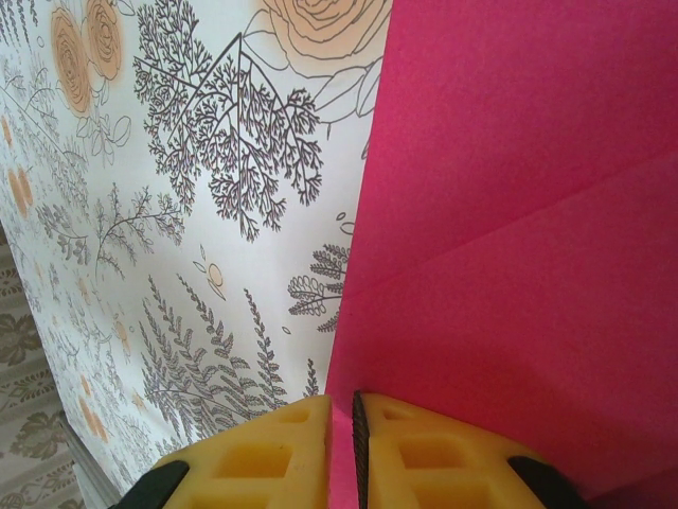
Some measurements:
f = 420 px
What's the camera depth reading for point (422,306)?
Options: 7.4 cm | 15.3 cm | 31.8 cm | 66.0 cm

7.4 cm

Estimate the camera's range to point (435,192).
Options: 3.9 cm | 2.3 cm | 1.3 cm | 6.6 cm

6.6 cm

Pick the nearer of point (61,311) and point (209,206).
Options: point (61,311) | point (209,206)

point (209,206)

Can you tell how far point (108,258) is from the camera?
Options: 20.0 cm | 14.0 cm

20.0 cm

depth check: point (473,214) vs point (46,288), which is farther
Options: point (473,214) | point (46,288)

point (46,288)

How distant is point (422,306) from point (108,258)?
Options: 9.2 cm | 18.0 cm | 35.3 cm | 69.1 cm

18.0 cm

